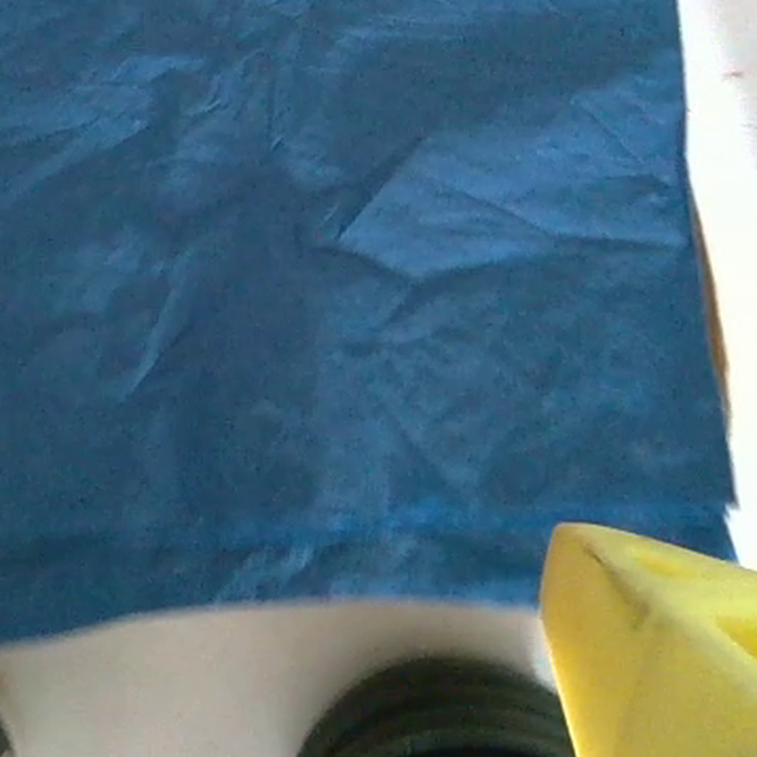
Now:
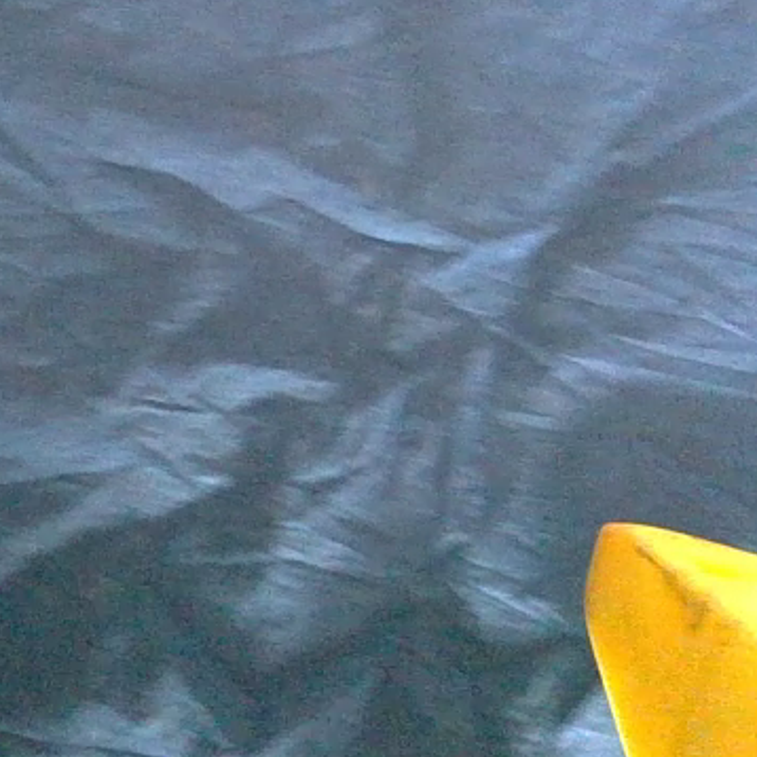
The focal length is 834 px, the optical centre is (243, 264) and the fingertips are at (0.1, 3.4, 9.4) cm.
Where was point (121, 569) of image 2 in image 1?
[94, 178]
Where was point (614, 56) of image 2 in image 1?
out of view
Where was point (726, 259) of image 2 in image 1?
out of view
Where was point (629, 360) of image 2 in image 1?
[381, 27]
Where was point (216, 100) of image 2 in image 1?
out of view
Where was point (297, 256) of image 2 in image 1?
out of view
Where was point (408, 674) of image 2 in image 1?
[256, 214]
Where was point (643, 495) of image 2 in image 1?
[391, 101]
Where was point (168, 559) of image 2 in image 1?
[118, 169]
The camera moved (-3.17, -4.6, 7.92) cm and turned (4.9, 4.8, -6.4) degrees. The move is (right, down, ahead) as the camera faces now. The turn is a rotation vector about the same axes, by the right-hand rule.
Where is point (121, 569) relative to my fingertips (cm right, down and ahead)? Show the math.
In image 1: (94, 178)
Lens distortion: small
Without the rotation = (94, 178) rotated by (-4.9, -4.8, 6.4) degrees = (29, 228)
Disparity in y = 228 − 569 = -341 px
Pixels from centre = 228 − 264 = -36 px
Depth = (focal length × move down − pixels from centre × move ahead) / disparity = (834 × (-4.6) − (-36) × 7.92) / (-341) = (-3836.4 − (-285.12)) / (-341) = -3551.28 / (-341) = 10.4 cm
Right of the camera = (x − centre x) × depth / focal length = (121 − 243) × 10.4 / 834 = -1.5 cm
Down from the camera = (y − centre y) × depth / focal length = (569 − 264) × 10.4 / 834 = 3.8 cm
Offset = (right, down, depth) − fingertips = (-1.5, 3.8, 10.4) − (0.1, 3.4, 9.4) = (-1.6, 0.4, 1.0) cm
Would closing now pinch that exact spot? maybe
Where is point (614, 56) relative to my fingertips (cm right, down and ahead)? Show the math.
In image 1: out of view, so can't triangulate
Depth ≈ 11.5 cm
Right of the camera = (x − centre x) × depth / focal length = (614 − 243) × 11.5 / 834 = 5.1 cm
Down from the camera = (y − centre y) × depth / focal length = (56 − 264) × 11.5 / 834 = -2.9 cm
Offset = (right, down, depth) − fingertips = (5.1, -2.9, 11.5) − (0.1, 3.4, 9.4) = (5.0, -6.3, 2.1) cm
Would closing now pinch that exact spot? no
